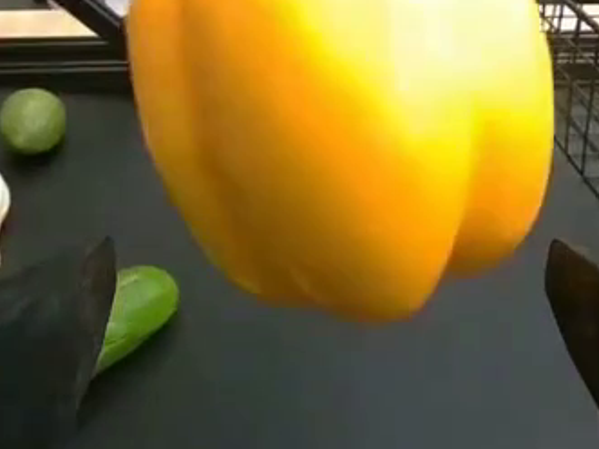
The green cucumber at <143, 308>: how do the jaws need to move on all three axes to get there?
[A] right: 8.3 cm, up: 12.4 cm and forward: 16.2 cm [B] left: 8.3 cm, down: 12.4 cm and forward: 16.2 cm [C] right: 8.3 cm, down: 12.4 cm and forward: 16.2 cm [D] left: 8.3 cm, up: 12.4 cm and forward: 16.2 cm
B
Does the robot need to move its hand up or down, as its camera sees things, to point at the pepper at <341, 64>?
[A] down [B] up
B
